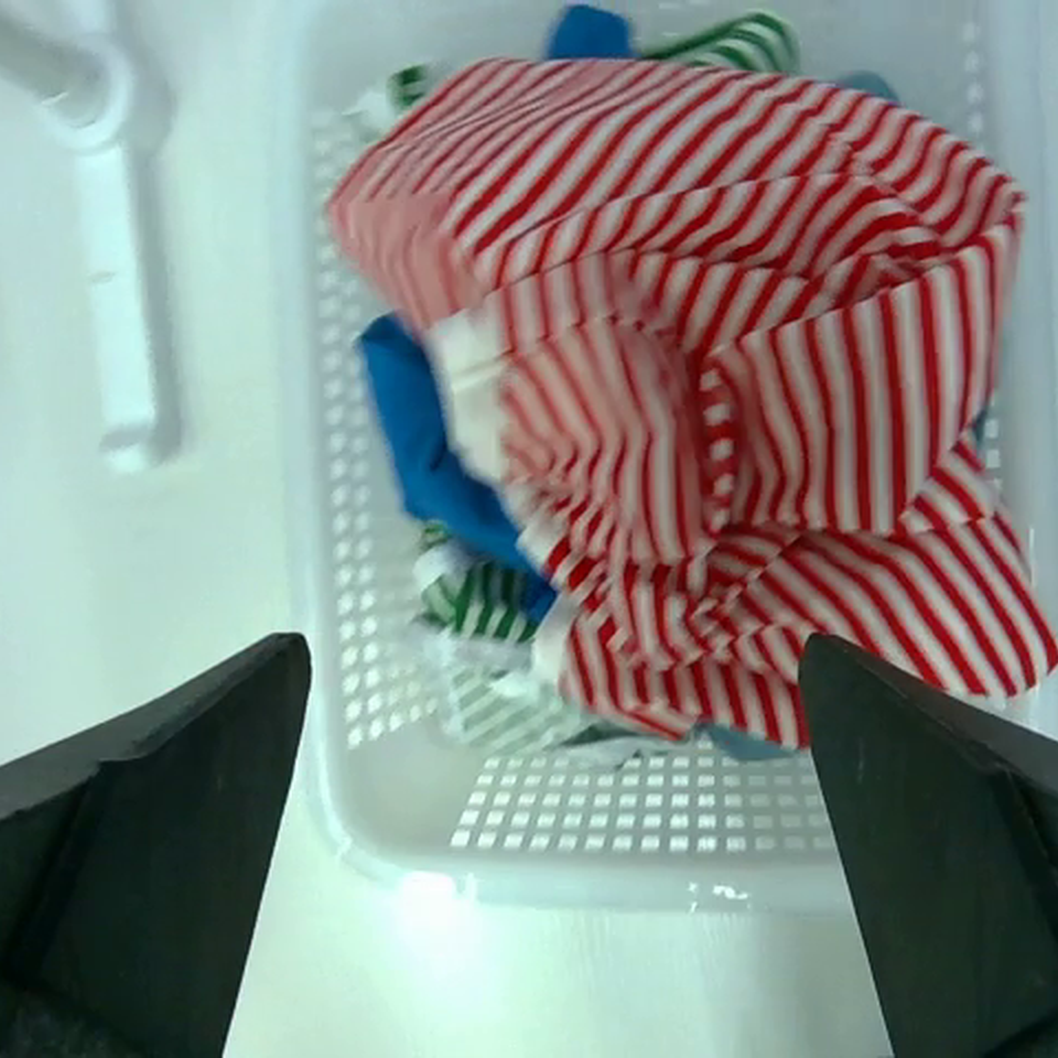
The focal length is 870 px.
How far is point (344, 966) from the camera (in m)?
0.434
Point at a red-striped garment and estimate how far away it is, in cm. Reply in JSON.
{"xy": [737, 276], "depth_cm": 23.3}
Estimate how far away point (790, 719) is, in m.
0.273
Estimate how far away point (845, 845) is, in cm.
12.8
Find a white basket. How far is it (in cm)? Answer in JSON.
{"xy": [693, 827], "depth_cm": 32.8}
